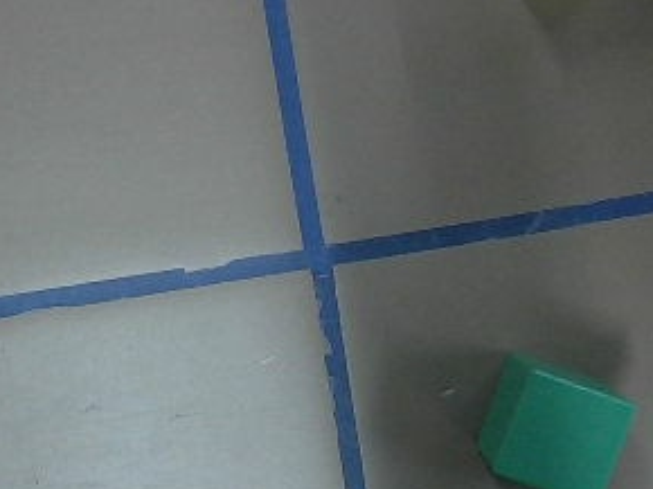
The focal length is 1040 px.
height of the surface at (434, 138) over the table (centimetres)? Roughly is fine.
0

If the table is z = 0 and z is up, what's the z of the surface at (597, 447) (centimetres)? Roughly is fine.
5

